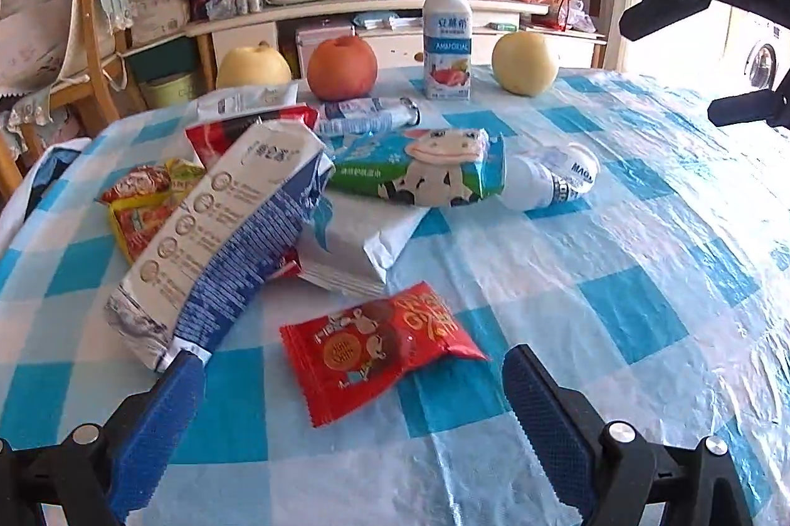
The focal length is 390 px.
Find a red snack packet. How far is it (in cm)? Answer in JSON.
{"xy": [380, 341], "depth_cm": 14.9}
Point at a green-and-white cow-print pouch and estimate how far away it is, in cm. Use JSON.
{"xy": [421, 171], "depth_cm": 20.6}
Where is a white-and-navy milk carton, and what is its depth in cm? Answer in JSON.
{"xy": [224, 241], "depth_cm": 15.1}
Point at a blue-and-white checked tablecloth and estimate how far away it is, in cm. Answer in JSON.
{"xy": [609, 300], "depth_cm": 17.5}
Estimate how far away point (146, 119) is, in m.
0.439
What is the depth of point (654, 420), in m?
0.121
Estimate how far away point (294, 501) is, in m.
0.119
